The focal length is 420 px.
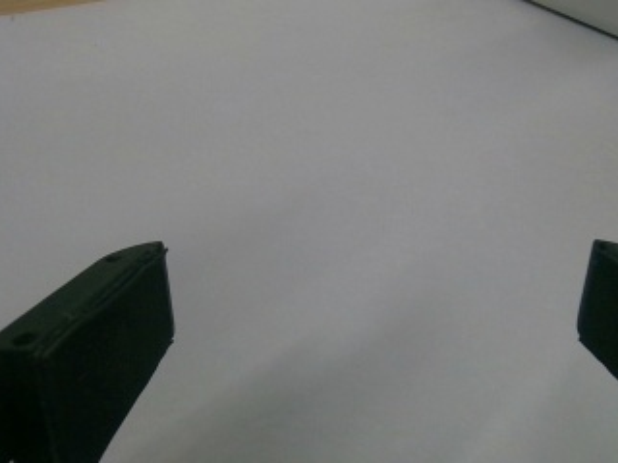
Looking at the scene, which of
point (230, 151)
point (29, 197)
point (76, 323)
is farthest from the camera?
point (230, 151)

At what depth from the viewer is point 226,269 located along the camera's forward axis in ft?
0.523

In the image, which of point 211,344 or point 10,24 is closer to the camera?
point 211,344

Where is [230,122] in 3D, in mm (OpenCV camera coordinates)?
(-41, -58, 225)

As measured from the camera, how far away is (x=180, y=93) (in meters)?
0.241

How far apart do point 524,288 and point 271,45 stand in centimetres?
22.8

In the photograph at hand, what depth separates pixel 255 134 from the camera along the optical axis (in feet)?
0.718

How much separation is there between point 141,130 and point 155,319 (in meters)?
0.156

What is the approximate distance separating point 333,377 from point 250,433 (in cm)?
3.0

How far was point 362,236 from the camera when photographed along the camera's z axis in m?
0.175

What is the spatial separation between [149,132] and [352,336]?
5.79 inches

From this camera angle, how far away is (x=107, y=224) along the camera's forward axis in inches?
6.72

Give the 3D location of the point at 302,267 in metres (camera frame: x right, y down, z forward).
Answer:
(-0.002, 0.014, 0.162)

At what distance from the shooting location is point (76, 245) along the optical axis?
0.534 feet

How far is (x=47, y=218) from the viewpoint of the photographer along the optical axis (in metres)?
0.171

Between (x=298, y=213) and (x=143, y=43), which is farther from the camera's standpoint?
(x=143, y=43)

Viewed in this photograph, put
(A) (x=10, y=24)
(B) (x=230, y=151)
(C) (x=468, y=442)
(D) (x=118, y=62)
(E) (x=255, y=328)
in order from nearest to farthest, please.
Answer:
1. (C) (x=468, y=442)
2. (E) (x=255, y=328)
3. (B) (x=230, y=151)
4. (D) (x=118, y=62)
5. (A) (x=10, y=24)

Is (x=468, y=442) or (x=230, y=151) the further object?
(x=230, y=151)

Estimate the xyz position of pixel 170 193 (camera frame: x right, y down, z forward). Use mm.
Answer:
(-60, -16, 185)

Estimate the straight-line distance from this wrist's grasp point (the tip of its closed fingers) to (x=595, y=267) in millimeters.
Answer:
52

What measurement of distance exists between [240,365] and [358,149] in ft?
0.416

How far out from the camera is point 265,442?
119mm

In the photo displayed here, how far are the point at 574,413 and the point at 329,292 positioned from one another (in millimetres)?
89

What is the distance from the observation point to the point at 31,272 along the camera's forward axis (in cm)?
15.3

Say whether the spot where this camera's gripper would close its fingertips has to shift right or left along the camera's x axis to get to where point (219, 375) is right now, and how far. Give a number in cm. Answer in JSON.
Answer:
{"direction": "left", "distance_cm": 4.4}

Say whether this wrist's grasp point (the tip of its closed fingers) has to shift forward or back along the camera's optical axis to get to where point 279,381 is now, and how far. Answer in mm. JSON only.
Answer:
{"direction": "forward", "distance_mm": 20}

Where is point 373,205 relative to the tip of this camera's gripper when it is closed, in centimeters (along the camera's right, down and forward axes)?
(1.3, -1.8, 7.6)
